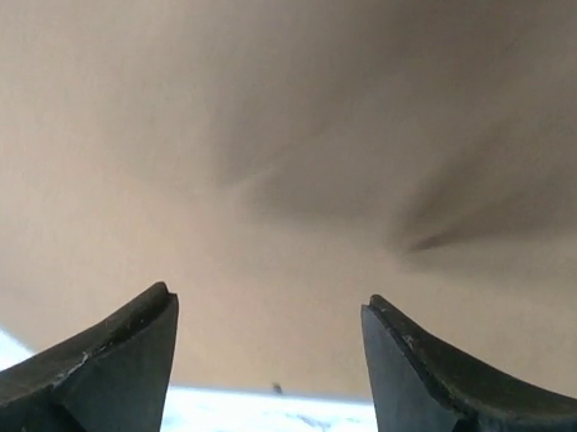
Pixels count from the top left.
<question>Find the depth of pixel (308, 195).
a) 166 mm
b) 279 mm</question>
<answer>a) 166 mm</answer>
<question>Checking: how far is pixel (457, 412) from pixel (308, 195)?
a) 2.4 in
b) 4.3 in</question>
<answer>b) 4.3 in</answer>
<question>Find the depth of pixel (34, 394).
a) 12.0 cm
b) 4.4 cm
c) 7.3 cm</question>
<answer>c) 7.3 cm</answer>
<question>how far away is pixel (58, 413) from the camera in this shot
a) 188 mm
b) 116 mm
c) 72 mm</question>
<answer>c) 72 mm</answer>
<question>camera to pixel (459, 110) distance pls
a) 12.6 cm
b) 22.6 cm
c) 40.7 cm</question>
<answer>a) 12.6 cm</answer>
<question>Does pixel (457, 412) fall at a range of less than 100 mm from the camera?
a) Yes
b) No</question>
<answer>a) Yes</answer>
